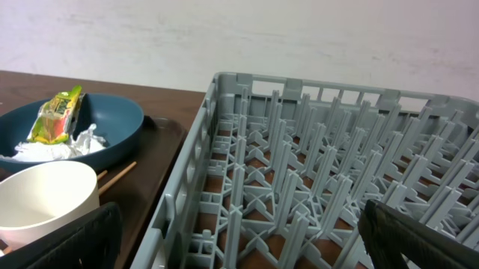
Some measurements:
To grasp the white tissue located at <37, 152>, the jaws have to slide left.
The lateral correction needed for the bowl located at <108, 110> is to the left.
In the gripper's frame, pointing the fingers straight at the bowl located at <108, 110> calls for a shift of 22.9 centimetres to the left and 7.0 centimetres down.
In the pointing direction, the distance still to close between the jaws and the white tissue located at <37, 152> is 19.3 centimetres.
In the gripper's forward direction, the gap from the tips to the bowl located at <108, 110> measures 33.2 centimetres.
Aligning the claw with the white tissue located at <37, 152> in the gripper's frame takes 25.3 centimetres to the left and 7.6 centimetres down.
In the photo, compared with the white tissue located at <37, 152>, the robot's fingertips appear lower.
